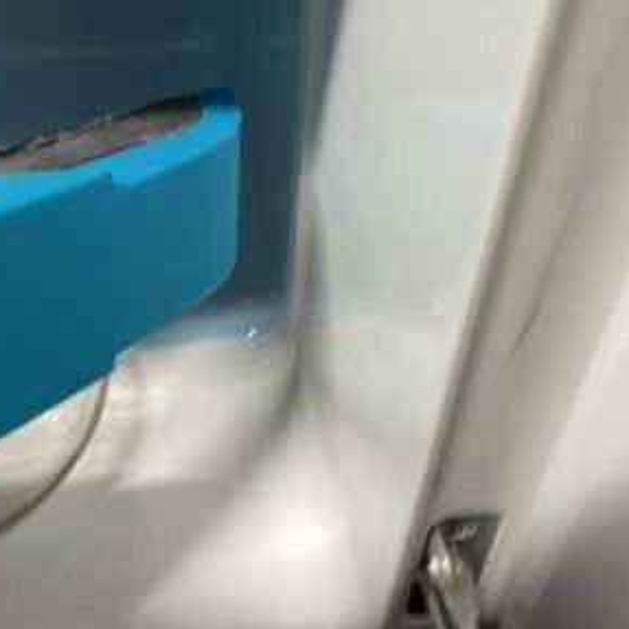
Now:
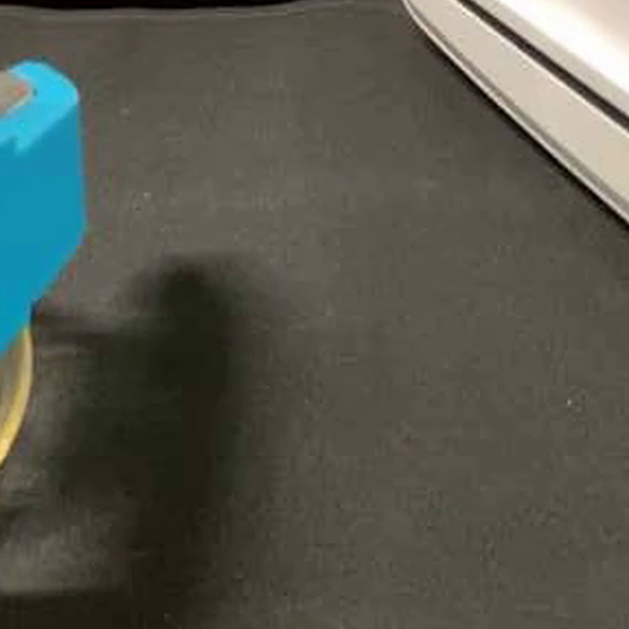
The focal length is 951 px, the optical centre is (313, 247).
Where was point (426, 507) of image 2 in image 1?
out of view
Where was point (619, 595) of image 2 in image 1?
out of view
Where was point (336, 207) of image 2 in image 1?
out of view
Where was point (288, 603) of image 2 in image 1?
out of view
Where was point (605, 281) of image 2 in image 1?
out of view
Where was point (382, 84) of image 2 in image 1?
out of view
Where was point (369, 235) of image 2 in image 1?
out of view
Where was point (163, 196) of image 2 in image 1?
out of view
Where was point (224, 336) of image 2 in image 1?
out of view
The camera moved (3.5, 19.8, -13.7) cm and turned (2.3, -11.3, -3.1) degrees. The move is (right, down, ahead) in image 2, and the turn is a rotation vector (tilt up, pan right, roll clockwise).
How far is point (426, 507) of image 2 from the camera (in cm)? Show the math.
Match in image 1: out of view, so can't triangulate
Depth by eye ≈ 18.1 cm
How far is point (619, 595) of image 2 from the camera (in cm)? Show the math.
Match in image 1: out of view, so can't triangulate
Depth by eye ≈ 16.7 cm
